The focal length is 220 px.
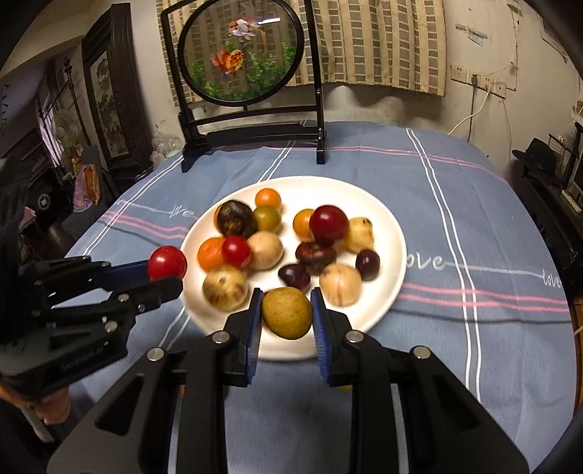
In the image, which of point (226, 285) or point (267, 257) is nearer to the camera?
point (226, 285)

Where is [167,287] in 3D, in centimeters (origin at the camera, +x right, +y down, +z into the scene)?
(-8.1, 3.3, 13.1)

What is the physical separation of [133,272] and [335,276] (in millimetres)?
168

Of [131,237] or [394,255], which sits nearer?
[394,255]

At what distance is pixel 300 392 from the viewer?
0.507ft

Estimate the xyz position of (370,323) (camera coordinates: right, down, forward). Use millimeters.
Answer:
(64, 67, 158)

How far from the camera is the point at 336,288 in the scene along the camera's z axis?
19.1 centimetres

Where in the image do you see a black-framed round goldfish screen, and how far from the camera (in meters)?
(242,50), 0.346 meters

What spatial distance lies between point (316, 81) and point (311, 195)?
26.5 centimetres

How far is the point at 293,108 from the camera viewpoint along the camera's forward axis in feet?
1.403

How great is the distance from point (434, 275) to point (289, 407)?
0.647 ft

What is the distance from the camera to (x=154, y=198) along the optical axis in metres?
0.418

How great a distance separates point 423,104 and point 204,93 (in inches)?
37.20

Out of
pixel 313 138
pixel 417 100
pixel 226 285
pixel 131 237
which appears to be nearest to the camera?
pixel 226 285

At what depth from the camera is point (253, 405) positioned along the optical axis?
0.487 feet

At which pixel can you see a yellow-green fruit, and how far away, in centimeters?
(286, 312), 10.2 centimeters

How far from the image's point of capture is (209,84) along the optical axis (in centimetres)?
41.2

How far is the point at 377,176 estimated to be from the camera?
1.168 ft

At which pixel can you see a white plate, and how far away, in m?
[386, 222], 0.243 m

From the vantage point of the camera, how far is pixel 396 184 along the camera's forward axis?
13.01 inches
